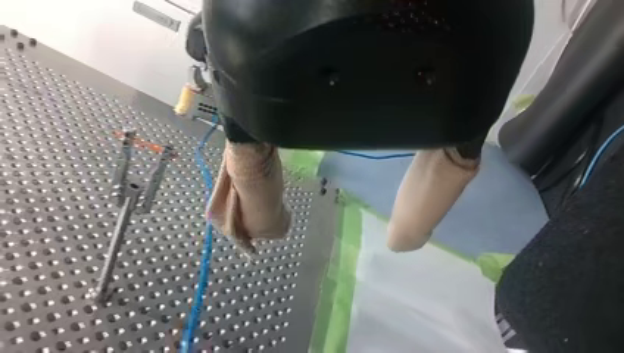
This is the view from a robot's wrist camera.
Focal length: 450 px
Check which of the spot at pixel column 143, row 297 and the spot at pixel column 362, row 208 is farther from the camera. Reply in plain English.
Between the spot at pixel column 143, row 297 and the spot at pixel column 362, row 208, the object deeper in the scene is the spot at pixel column 362, row 208.
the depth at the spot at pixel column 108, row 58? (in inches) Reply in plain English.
The distance from the camera to the spot at pixel column 108, row 58 comes out to 43.6 in.
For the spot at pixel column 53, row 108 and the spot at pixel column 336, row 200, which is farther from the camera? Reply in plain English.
Depth comparison of the spot at pixel column 53, row 108 and the spot at pixel column 336, row 200: the farther is the spot at pixel column 336, row 200.
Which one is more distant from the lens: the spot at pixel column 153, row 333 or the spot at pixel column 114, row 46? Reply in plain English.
Between the spot at pixel column 153, row 333 and the spot at pixel column 114, row 46, the object deeper in the scene is the spot at pixel column 114, row 46.
